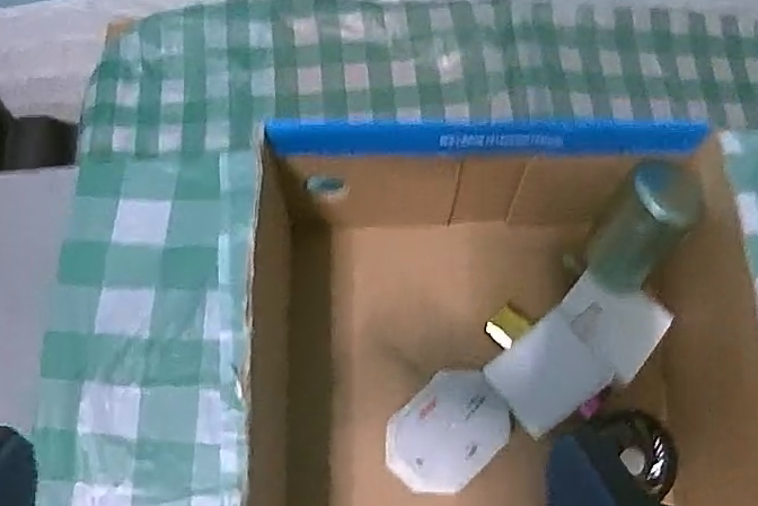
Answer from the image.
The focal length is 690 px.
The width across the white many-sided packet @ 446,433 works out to 66 millimeters.
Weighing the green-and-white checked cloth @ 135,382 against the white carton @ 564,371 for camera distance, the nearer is the white carton.
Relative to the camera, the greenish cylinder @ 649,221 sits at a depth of 296 millimeters.
